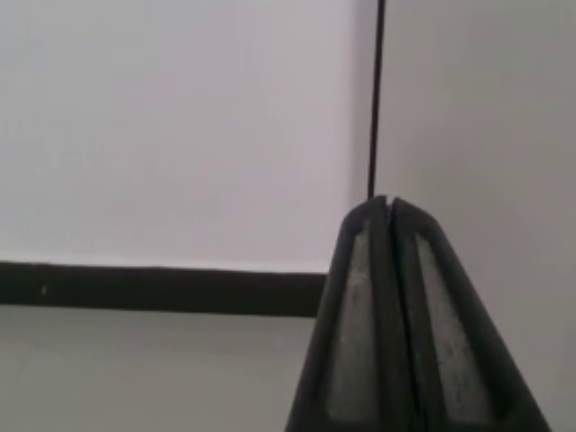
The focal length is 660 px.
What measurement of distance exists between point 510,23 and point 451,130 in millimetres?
61

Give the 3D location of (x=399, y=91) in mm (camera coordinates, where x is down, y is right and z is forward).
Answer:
(-61, 56, 326)

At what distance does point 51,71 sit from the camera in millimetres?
657

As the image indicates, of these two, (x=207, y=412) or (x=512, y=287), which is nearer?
(x=512, y=287)

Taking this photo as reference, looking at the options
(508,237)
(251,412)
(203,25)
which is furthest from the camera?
(251,412)

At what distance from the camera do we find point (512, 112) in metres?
0.329

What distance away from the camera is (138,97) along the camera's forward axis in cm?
66.6

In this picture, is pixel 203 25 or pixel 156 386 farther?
pixel 156 386

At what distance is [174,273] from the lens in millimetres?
795

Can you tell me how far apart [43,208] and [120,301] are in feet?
0.487

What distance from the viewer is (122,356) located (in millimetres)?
785

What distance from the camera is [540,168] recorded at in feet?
1.144

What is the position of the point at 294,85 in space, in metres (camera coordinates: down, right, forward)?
(-0.124, 0.007, 0.641)

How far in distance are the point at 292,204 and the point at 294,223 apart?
0.026 m

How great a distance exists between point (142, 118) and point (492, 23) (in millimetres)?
446

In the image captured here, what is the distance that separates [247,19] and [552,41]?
353 mm

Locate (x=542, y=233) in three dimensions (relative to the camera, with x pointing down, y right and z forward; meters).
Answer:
(0.010, 0.150, 0.376)

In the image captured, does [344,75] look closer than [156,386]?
Yes

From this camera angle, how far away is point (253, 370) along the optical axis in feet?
2.500

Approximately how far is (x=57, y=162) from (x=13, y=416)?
282mm

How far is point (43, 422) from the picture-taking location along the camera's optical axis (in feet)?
2.362

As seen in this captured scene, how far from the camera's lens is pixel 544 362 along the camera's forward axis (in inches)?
17.62

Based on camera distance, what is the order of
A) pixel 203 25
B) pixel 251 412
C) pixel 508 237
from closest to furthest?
pixel 508 237
pixel 203 25
pixel 251 412
